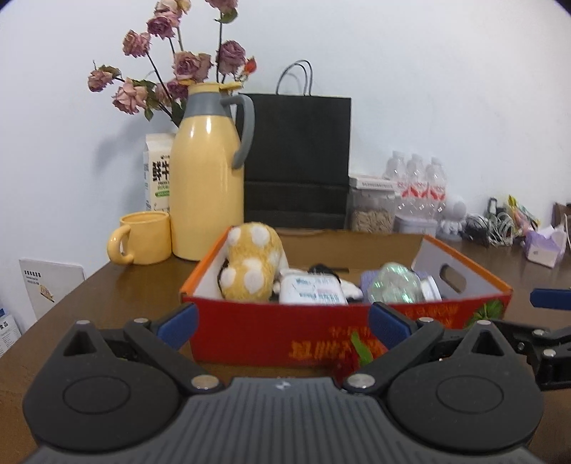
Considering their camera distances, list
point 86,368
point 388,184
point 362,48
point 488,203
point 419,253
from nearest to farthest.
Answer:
1. point 86,368
2. point 419,253
3. point 388,184
4. point 362,48
5. point 488,203

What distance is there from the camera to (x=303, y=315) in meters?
0.20

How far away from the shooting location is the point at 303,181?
0.57 m

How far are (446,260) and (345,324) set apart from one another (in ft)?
0.79

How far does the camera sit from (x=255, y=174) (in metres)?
0.57

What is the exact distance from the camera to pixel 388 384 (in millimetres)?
59

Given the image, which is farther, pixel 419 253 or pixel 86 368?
pixel 419 253

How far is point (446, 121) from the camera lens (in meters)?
0.64

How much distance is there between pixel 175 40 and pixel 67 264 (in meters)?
0.81

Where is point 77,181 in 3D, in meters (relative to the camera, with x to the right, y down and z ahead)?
(-0.655, -0.180, 0.644)

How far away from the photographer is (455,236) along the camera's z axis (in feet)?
2.21

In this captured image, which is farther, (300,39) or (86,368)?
(300,39)

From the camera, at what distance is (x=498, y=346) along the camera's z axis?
0.213ft

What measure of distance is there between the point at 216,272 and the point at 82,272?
2.502 feet

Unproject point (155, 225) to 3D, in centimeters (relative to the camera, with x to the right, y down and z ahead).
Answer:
(-21.8, -2.3, 41.7)

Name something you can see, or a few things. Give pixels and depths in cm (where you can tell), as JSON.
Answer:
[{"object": "iridescent clear ball", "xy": [394, 284]}, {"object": "yellow spotted plush toy", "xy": [252, 266], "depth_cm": 27.3}, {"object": "white packet", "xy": [311, 291], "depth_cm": 24.1}]

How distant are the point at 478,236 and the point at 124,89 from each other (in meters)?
0.96

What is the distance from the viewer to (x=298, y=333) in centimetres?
20.1
